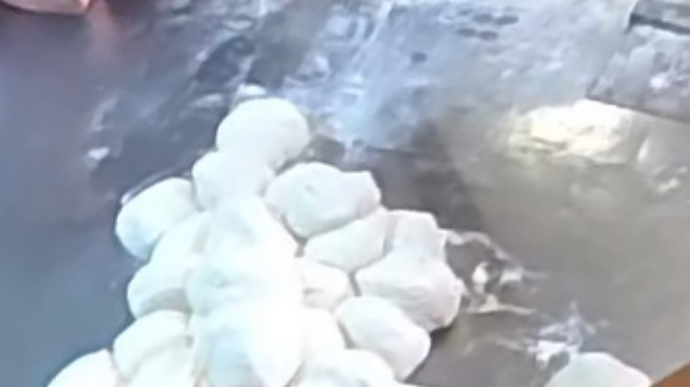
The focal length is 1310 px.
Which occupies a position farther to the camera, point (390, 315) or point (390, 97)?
point (390, 97)

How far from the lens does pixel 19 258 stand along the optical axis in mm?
931

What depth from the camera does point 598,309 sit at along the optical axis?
2.653 ft

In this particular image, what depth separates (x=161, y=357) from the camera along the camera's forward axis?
79.5 centimetres

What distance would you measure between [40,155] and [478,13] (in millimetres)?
349

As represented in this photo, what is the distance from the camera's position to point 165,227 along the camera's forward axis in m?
0.899

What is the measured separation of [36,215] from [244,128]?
6.15 inches

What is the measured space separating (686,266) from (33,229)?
451mm

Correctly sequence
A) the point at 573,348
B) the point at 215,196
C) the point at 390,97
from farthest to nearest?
the point at 390,97 > the point at 215,196 > the point at 573,348

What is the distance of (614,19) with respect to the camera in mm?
1010

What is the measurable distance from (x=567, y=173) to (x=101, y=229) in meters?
0.321

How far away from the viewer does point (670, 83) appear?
0.930 metres

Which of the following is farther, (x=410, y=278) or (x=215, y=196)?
(x=215, y=196)

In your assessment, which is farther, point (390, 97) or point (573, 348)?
point (390, 97)

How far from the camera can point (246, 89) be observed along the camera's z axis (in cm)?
102.3

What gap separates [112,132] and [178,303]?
0.223 metres

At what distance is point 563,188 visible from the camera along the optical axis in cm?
88.6

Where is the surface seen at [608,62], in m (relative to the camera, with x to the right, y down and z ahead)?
(0.195, -0.097, 0.958)

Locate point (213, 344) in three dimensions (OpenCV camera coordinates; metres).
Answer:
(-0.076, 0.089, 0.780)

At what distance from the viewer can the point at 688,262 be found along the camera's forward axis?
81.8 cm

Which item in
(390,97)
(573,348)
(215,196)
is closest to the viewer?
(573,348)

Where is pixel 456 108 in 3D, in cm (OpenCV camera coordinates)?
(8.3, -6.4, 97.8)

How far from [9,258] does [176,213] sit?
0.123 meters
